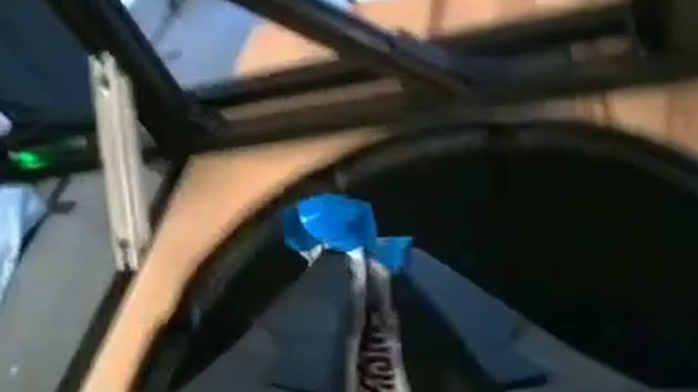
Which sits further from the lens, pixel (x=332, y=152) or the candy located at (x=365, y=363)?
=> pixel (x=332, y=152)
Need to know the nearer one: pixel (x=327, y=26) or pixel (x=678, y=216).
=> pixel (x=678, y=216)
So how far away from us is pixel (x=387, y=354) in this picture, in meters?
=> roughly 0.102 meters
